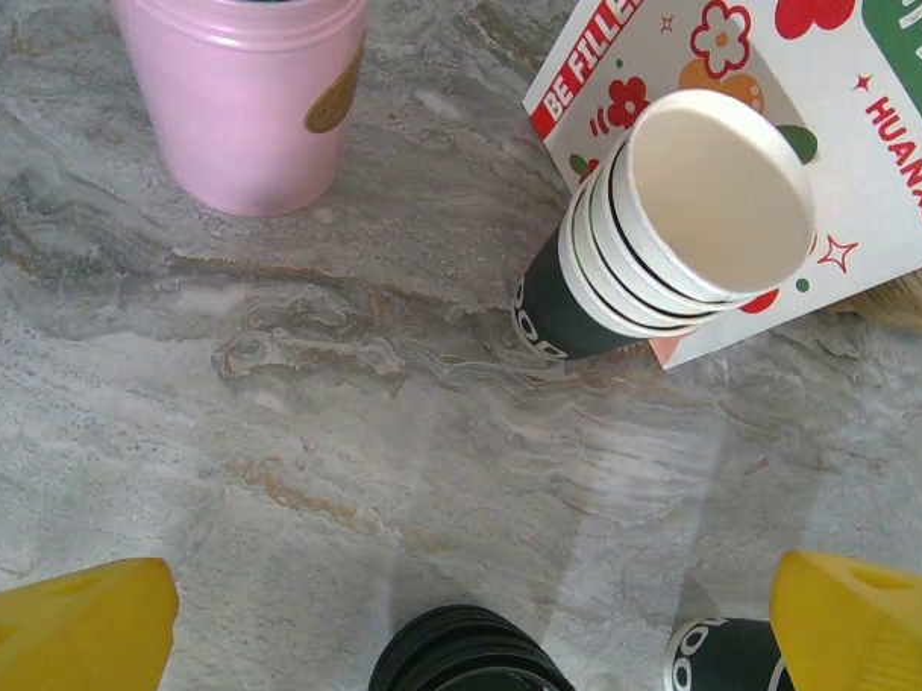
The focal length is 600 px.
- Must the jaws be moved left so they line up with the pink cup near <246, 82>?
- yes
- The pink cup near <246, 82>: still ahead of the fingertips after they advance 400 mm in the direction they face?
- no
